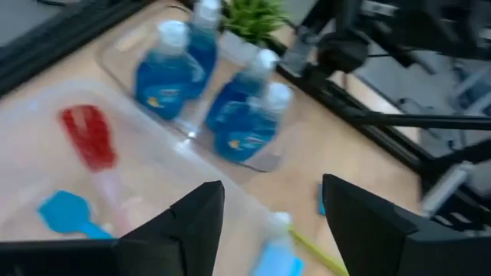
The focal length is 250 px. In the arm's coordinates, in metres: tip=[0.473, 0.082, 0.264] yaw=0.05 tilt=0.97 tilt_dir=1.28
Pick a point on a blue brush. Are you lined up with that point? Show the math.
Blue brush: pixel (64, 211)
Where the gripper would land if lowered vertically: (167, 253)
Error right in the image ≈ -0.119 m
Error up in the image ≈ 0.033 m
Image right, in the arm's axes = (cos(yaw), sin(yaw)) = (cos(0.05), sin(0.05)) = (0.999, 0.050)
Image up, in the arm's axes = (-sin(yaw), cos(yaw)) = (-0.050, 0.999)
Move = error right × image right + error up × image up = -0.119 × (0.999, 0.050) + 0.033 × (-0.050, 0.999) = (-0.121, 0.027) m
New position = tip + move = (0.473, 0.082) + (-0.121, 0.027) = (0.352, 0.109) m
Distance to move = √((-0.121)² + 0.027²) = 0.124 m
Lined up (within 0.02 m)? 0.124 ≥ 0.02, so no
